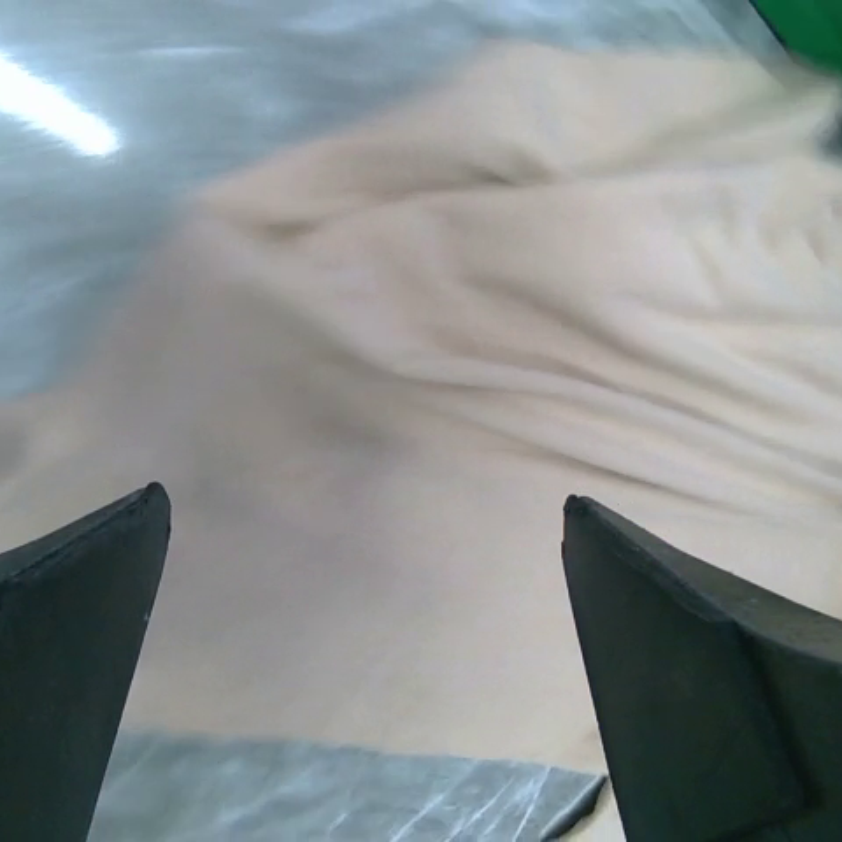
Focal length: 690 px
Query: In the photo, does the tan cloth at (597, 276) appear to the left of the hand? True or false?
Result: False.
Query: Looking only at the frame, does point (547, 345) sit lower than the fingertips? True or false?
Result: False.
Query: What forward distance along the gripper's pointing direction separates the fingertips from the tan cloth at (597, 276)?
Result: About 14.6 cm.
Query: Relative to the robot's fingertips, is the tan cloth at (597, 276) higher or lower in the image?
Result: Higher.
